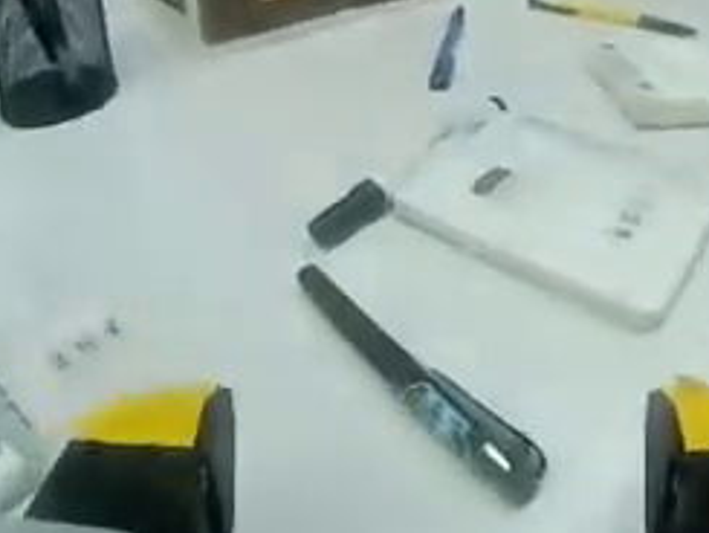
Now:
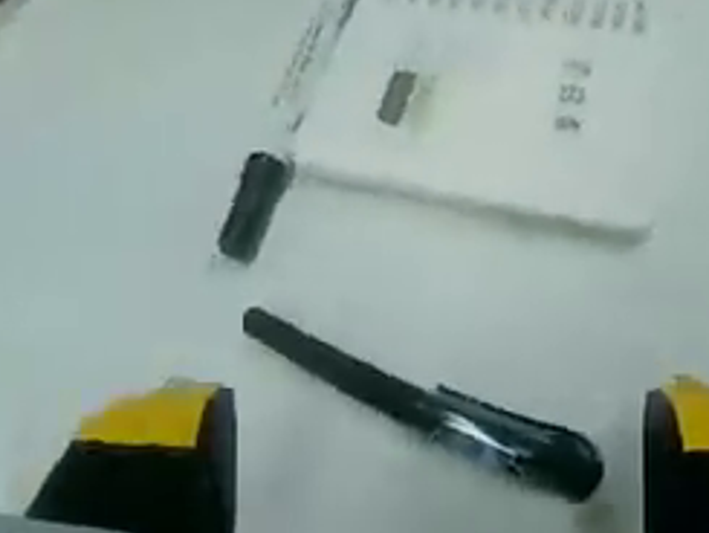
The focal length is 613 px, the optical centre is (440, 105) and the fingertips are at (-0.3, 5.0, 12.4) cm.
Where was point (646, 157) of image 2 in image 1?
[677, 272]
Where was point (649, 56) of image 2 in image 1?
[705, 212]
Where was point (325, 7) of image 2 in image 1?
[460, 121]
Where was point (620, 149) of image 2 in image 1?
[658, 260]
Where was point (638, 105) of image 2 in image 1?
[684, 239]
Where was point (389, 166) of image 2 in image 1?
[465, 221]
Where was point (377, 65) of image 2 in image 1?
[485, 160]
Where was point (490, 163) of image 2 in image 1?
[547, 241]
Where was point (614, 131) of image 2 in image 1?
[658, 248]
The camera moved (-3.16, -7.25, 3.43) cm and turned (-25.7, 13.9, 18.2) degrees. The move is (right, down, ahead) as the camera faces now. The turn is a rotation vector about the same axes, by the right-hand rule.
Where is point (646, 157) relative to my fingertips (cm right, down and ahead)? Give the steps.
Same point in image 1: (677, 272)
Lens distortion: noticeable, but triangulation still works here
With the camera's turn undone = (677, 272) rotated by (25.7, -13.9, -18.2) degrees = (513, -62)
Parallax in y = -62 − 157 = -219 px
Pixels from centre = -62 − 105 = -167 px
Depth = (focal length × move down − pixels from centre × move ahead) ÷ parallax = (613 × (-7.25) − (-167) × 3.43) ÷ (-219) = (-4444.25 − (-572.81)) ÷ (-219) = -3871.44 ÷ (-219) = 17.7 cm
Right of the camera ≈ 6.2 cm
Down from the camera ≈ 1.6 cm
Offset = (right, down, depth) − fingertips = (6.2, 1.6, 17.7) − (-0.3, 5.0, 12.4) = (6.5, -3.4, 5.3) cm
Between the fingers? no
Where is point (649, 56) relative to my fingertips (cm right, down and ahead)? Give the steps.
Same point in image 1: (705, 212)
Lens distortion: noticeable, but triangulation still works here
With the camera's turn undone = (705, 212) rotated by (25.7, -13.9, -18.2) degrees = (527, -127)
Parallax in y = -127 − 56 = -183 px
Pixels from centre = -127 − 105 = -232 px
Depth = (focal length × move down − pixels from centre × move ahead) ÷ parallax = (613 × (-7.25) − (-232) × 3.43) ÷ (-183) = (-4444.25 − (-795.76)) ÷ (-183) = -3648.49 ÷ (-183) = 19.9 cm
Right of the camera ≈ 7.1 cm
Down from the camera ≈ -1.7 cm
Offset = (right, down, depth) − fingertips = (7.1, -1.7, 19.9) − (-0.3, 5.0, 12.4) = (7.4, -6.7, 7.5) cm
Between the fingers? no
